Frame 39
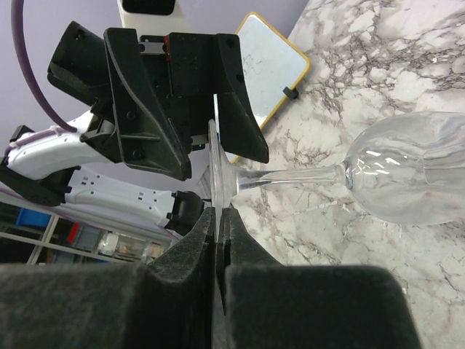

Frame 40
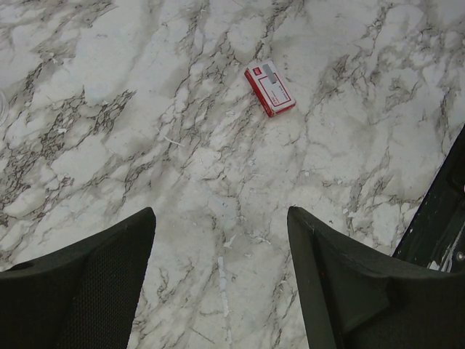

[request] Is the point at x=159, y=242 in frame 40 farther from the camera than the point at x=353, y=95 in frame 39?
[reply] No.
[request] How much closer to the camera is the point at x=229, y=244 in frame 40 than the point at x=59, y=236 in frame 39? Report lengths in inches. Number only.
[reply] 83.3
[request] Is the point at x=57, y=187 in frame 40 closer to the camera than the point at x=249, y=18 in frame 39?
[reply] Yes.
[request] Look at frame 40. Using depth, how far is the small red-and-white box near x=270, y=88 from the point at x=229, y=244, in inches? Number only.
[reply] 7.8
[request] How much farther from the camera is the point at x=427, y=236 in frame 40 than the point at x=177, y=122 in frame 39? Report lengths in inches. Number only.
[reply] 5.4
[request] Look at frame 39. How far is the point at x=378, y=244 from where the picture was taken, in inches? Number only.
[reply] 13.4
